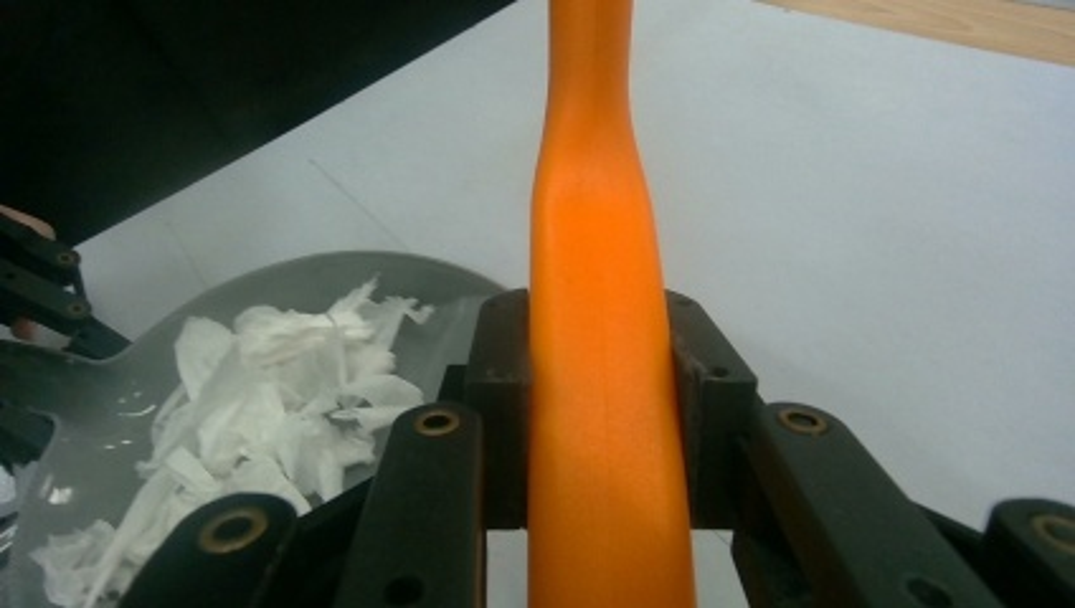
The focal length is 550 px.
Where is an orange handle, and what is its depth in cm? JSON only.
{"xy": [609, 520], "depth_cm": 7.3}
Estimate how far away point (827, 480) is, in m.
0.060
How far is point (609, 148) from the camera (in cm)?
11.1
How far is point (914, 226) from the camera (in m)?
0.230
